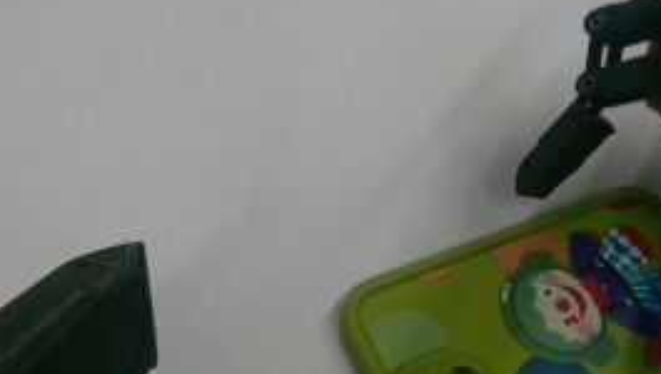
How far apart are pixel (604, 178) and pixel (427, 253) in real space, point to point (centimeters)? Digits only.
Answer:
10.0
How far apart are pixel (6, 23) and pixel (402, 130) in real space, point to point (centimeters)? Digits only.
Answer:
21.2
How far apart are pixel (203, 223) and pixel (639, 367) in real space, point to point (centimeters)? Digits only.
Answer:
17.2
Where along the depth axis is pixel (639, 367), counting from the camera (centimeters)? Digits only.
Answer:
17.7
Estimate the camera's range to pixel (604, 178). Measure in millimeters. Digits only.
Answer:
248
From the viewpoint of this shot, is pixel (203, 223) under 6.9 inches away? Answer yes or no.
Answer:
No.
